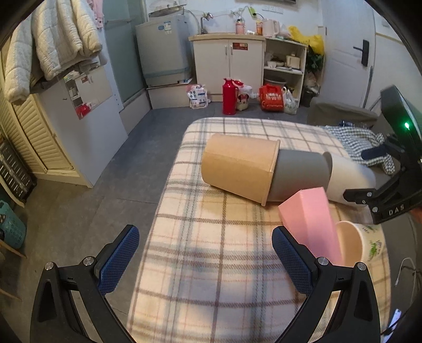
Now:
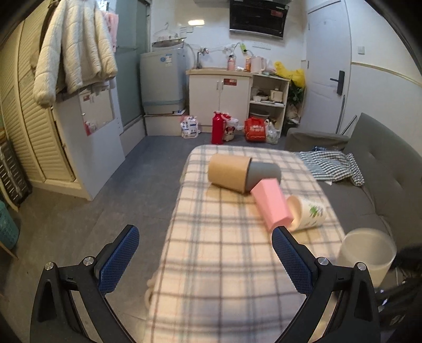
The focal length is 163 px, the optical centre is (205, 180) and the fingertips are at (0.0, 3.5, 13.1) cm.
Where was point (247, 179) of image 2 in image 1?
[273, 184]
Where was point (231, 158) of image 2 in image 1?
[244, 142]
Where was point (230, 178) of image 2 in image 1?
[243, 182]
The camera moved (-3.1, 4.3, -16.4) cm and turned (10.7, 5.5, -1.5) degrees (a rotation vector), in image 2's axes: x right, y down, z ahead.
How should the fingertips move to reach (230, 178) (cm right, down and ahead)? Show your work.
In image 1: (243, 182)
Lens distortion: small
Without the rotation = (243, 182) rotated by (-10.7, -5.5, 1.5) degrees = (227, 213)
Disparity in y = 213 - 178 = 35 px
Pixels from centre = 213 - 180 = 33 px
Depth = (focal length × move down - pixels from centre × move ahead) / disparity = (163 × 4.3 - 33 × (-16.4)) / 35 = (700.9 - (-541.2)) / 35 = 1242.1 / 35 = 35.5 cm
Right of the camera ≈ 5.7 cm
Down from the camera ≈ -0.5 cm
Offset = (right, down, depth) - fingertips = (5.7, -0.5, 35.5) - (0.0, 3.5, 13.1) = (5.7, -4.0, 22.4) cm
Between the fingers? no
